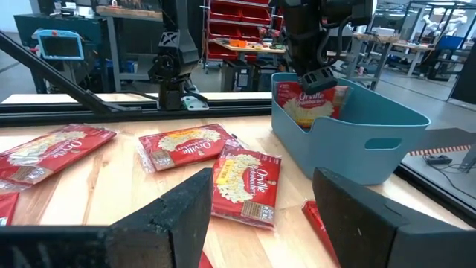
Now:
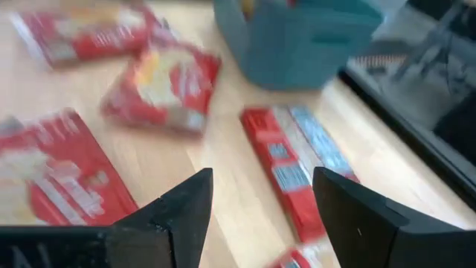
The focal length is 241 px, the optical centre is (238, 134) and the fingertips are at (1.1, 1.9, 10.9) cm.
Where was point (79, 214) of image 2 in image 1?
out of view
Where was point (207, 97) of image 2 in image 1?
[273, 193]
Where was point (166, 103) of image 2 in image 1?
[241, 199]
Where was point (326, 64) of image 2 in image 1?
[381, 164]
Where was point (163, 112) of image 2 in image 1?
[240, 207]
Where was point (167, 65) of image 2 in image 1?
[240, 168]
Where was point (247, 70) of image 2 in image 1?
[306, 169]
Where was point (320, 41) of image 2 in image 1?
[373, 147]
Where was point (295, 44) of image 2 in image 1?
[349, 148]
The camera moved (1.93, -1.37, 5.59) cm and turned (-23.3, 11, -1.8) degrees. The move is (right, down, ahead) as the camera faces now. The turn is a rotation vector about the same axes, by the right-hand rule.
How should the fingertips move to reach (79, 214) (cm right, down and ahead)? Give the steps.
Match in image 1: out of view, so can't triangulate
Estimated depth ≈ 16.8 cm
Right of the camera = (x − centre x) × depth ÷ focal length = (79 − 238) × 16.8 ÷ 241 = -11.1 cm
Down from the camera = (y − centre y) × depth ÷ focal length = (214 − 134) × 16.8 ÷ 241 = 5.6 cm
From the fingertips = (right, down, depth) − fingertips = (-11.1, 5.6, 16.8) − (1.1, 1.9, 10.9) = (-12.2, 3.7, 5.9) cm
Between the fingers? no
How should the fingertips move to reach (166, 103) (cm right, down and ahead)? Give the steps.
Match in image 1: (241, 199)
Lens distortion: small
With the camera's turn undone = (241, 199) rotated by (23.3, -11, 1.8) degrees = (194, 99)
Parallax in x = 194 − 166 = 28 px
Pixels from centre = 194 − 238 = -44 px
Depth = (focal length × move right − pixels from centre × move ahead) ÷ parallax = (241 × 1.93 − (-44) × 5.59) ÷ 28 = (465.13 − (-245.96)) ÷ 28 = 711.09 ÷ 28 = 25.4 cm
Right of the camera ≈ -7.7 cm
Down from the camera ≈ -3.4 cm
From the fingertips = (right, down, depth) − fingertips = (-7.7, -3.4, 25.4) − (1.1, 1.9, 10.9) = (-8.8, -5.3, 14.5) cm
Between the fingers? no
